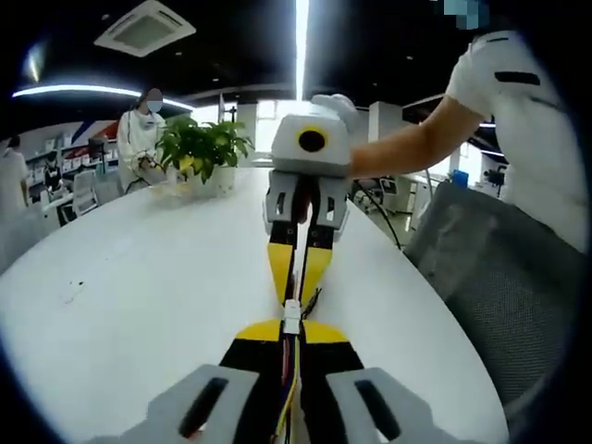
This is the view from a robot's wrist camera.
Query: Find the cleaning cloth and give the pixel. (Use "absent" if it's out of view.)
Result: absent
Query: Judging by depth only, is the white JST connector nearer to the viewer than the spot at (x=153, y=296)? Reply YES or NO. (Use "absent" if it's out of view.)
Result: YES
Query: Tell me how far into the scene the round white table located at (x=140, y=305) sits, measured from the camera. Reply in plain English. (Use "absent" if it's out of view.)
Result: Roughly 18.1 cm.
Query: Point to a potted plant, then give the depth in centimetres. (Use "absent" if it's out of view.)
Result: (x=200, y=148), 56.9 cm
